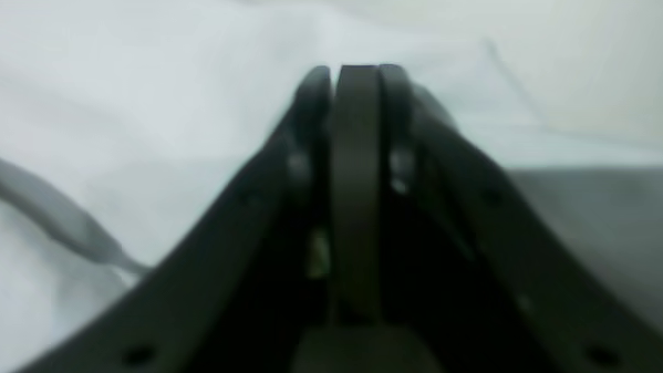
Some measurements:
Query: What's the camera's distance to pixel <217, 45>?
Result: ~5.1 in
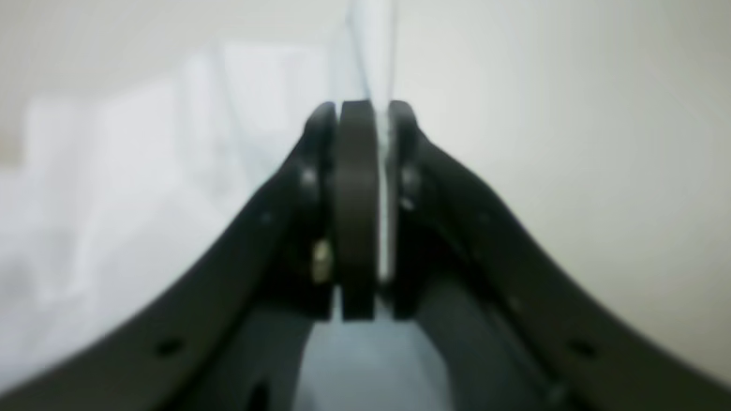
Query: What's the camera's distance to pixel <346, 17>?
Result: ~7.6 in
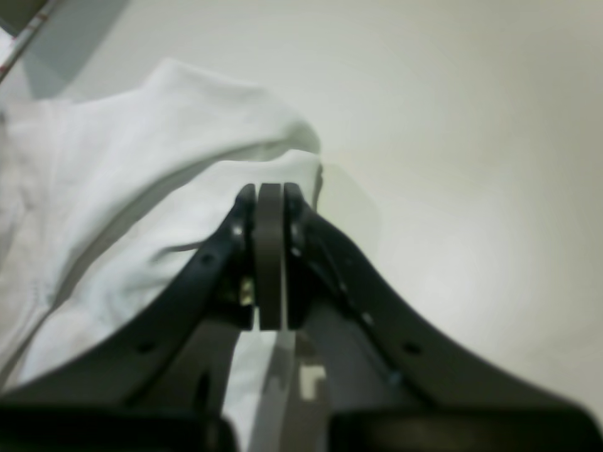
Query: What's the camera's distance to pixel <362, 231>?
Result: ~9.2 in
